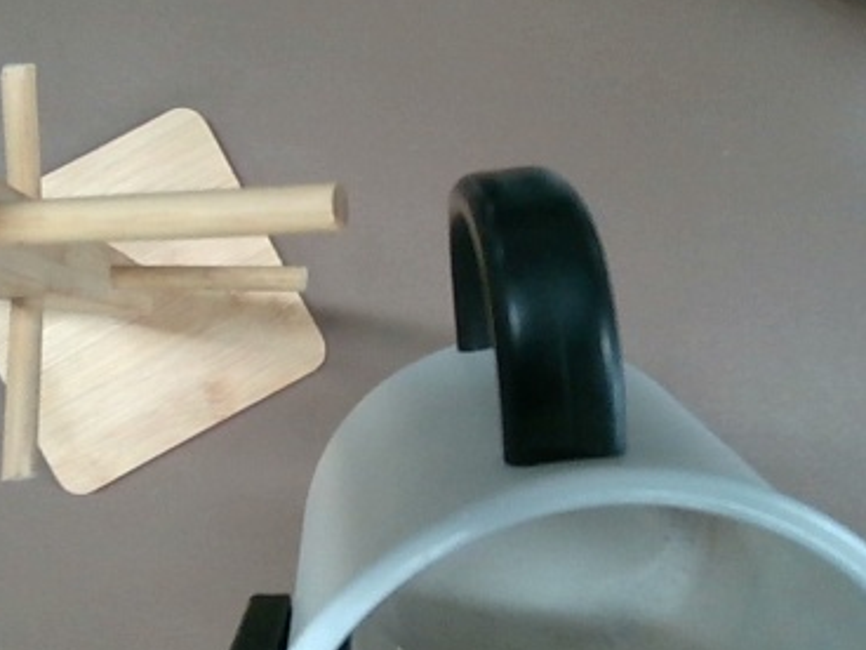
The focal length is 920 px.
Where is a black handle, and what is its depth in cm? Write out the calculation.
Pixel: (535, 300)
Endpoints: (517, 171), (553, 461)
Span in pixels = sqrt((553 - 517)**2 + (461 - 171)**2) = 292 px
Real span ~ 3.9 cm
Distance from the camera = focal length * real span / span in pixels = 920 * 3.9 / 292 = 12.3 cm
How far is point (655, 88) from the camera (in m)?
0.529
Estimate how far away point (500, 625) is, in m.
0.197
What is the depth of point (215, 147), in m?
0.500
